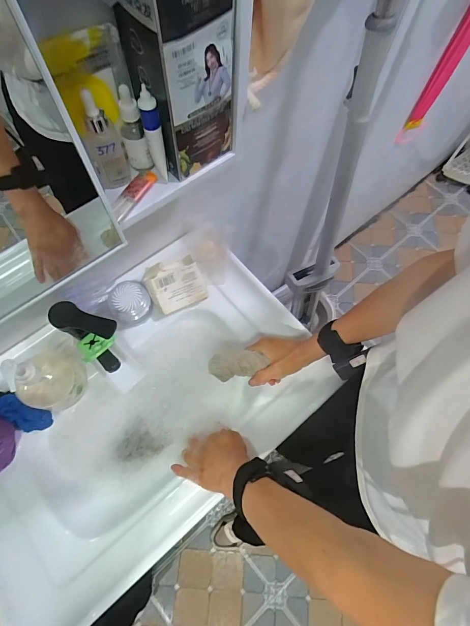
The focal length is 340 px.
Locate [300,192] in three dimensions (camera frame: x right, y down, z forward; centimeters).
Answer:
(18.1, -33.3, 93.4)

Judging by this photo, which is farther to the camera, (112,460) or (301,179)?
(301,179)

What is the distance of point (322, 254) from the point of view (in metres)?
0.878

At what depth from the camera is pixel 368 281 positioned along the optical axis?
1.520m

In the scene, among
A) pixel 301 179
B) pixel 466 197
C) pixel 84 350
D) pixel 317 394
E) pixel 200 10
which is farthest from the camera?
pixel 466 197

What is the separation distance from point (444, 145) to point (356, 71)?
1410 millimetres

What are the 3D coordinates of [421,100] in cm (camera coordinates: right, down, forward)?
(51.7, -59.0, 94.0)

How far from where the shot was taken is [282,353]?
1.770 ft

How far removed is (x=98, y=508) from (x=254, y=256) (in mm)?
1000

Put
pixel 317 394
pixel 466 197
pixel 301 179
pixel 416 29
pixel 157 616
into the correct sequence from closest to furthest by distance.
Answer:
1. pixel 317 394
2. pixel 416 29
3. pixel 301 179
4. pixel 157 616
5. pixel 466 197

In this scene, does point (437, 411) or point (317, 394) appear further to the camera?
point (317, 394)

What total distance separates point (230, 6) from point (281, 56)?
0.443 feet

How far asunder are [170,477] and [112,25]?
0.593 metres

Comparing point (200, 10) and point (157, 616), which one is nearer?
point (200, 10)

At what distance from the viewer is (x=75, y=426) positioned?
23.25 inches

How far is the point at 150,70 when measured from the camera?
315 mm

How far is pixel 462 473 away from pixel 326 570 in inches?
4.94

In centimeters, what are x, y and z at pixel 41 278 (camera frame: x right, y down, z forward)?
(-38.8, -7.0, 68.2)

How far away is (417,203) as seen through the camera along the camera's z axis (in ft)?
5.651

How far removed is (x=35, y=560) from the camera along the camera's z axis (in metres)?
0.484

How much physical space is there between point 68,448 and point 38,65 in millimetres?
553

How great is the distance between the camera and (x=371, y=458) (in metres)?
0.428

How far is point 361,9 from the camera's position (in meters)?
0.517
